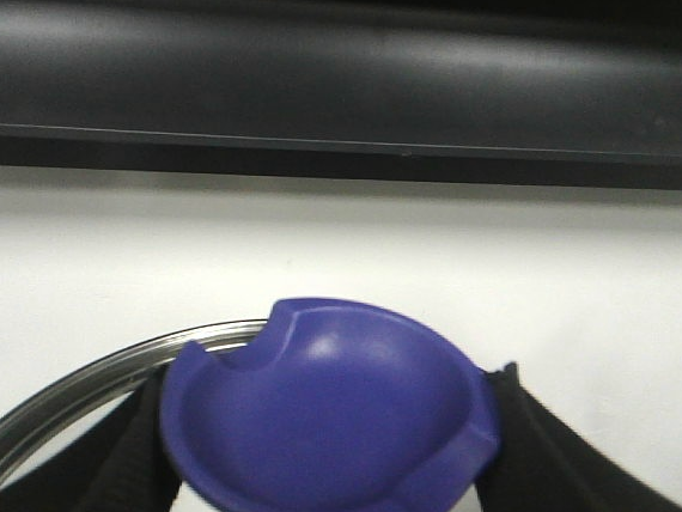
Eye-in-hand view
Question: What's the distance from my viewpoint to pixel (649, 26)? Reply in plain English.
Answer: Pixel (649, 26) is at a depth of 14.2 inches.

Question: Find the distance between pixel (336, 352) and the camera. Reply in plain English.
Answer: The depth of pixel (336, 352) is 4.9 inches.

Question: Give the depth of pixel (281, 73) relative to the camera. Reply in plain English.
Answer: Pixel (281, 73) is at a depth of 12.9 inches.

